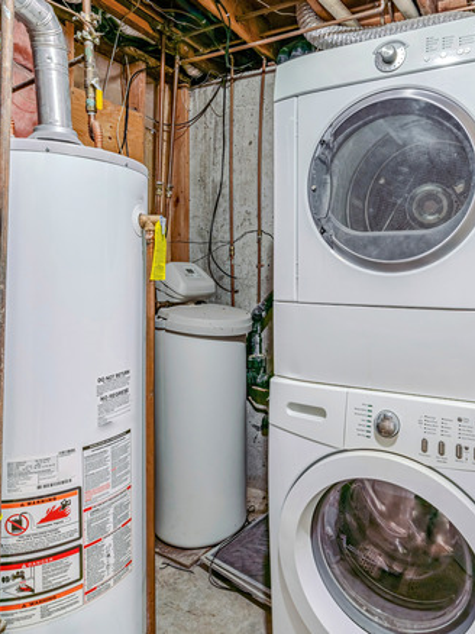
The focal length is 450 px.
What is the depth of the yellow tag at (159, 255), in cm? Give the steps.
Endpoints: (161, 221), (157, 281)
Actual span ≈ 16.0 cm
Span in pixels = sqrt((161 - 157)^2 + (281 - 221)^2) = 60 px
Distance from the camera = focal length * actual span / span in pixels = 450 * 16.0 / 60 = 120.0 cm
